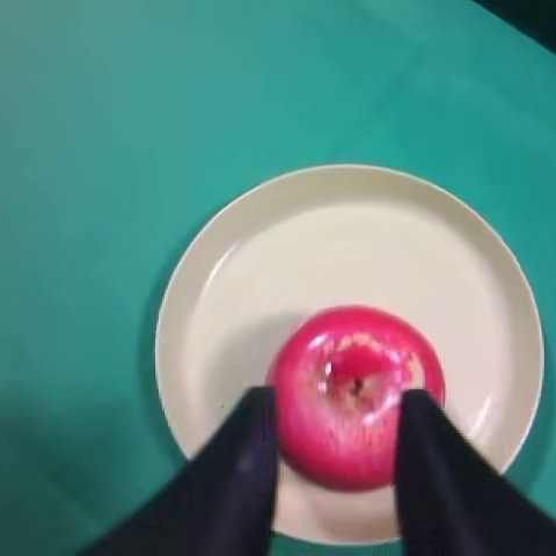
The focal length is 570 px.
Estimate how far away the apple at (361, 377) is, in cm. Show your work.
Physical size ≈ 7.1 cm
Edges: (300, 470), (400, 319)
Size in the image = √((400 - 300)² + (470 - 319)²) = 181 px
Depth = focal length · physical size / size in the image = 570 · 7.1 / 181 = 22.4 cm
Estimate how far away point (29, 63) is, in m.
0.331
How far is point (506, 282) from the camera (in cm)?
28.9
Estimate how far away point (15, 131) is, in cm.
31.9
